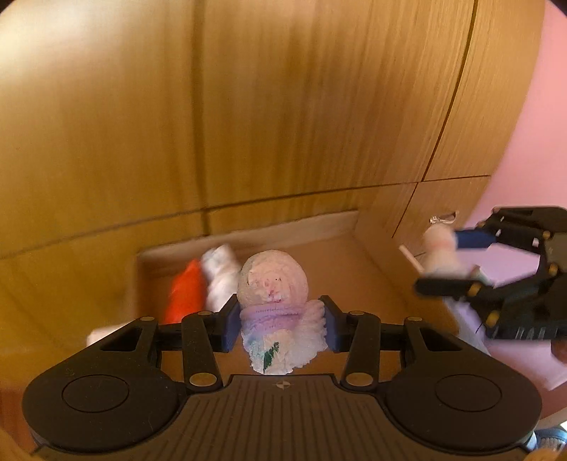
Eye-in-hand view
Along the camera's viewing axis, the spot at (x=168, y=176) is 9.6 inches out.
The spot at (x=86, y=117) and the spot at (x=307, y=392) are 9.8 inches apart.
Of the spot at (x=86, y=117) and the spot at (x=352, y=99), the camera is closer to the spot at (x=86, y=117).
Of the two, the spot at (x=86, y=135) and the spot at (x=307, y=392), the one nearest the camera is the spot at (x=307, y=392).
The direct distance between the spot at (x=86, y=135) and the spot at (x=457, y=92) works out to 18.4 inches.
